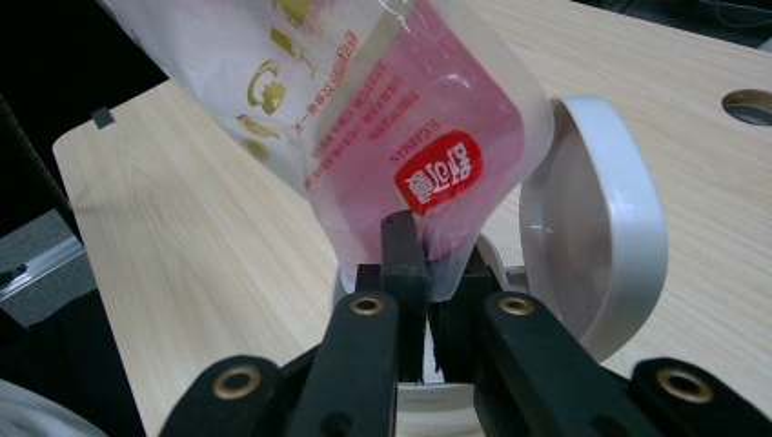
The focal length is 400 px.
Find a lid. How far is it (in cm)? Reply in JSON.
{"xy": [574, 263], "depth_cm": 14.2}
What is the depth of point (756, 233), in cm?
26.5
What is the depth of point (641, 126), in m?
0.341
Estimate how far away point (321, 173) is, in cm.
13.7
